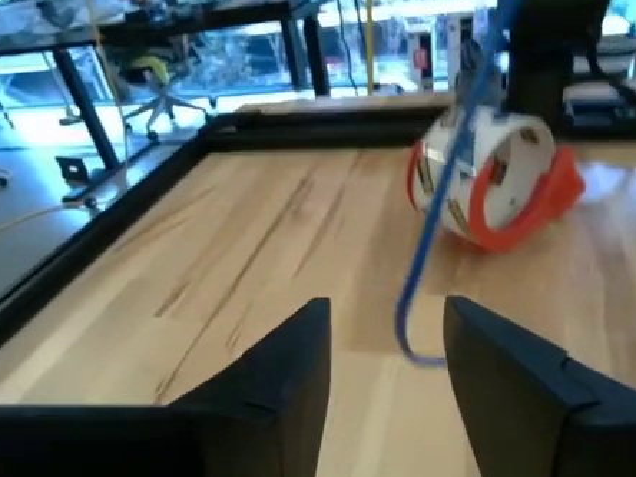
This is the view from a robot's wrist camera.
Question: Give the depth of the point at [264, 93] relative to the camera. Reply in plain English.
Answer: The point at [264, 93] appears at a camera distance of 11.1 ft.

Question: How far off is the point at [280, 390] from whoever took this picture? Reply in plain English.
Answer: From the viewpoint of this photo, the point at [280, 390] is 0.2 ft away.

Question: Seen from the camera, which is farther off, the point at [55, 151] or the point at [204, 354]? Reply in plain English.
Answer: Of the pair the point at [55, 151] and the point at [204, 354], the one farther out is the point at [55, 151].

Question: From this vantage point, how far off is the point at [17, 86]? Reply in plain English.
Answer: Relative to the camera, the point at [17, 86] sits at a depth of 12.3 ft.

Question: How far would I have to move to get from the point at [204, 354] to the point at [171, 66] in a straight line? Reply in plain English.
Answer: The direct distance between the point at [204, 354] and the point at [171, 66] works out to 9.9 ft.

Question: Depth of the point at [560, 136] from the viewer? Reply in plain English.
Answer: The distance from the camera to the point at [560, 136] is 1.4 ft.

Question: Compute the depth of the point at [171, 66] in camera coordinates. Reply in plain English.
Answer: The point at [171, 66] has a depth from the camera of 9.6 ft.

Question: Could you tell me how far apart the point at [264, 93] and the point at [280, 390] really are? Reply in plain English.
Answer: Going straight from the point at [264, 93] to the point at [280, 390] covers 11.5 ft.

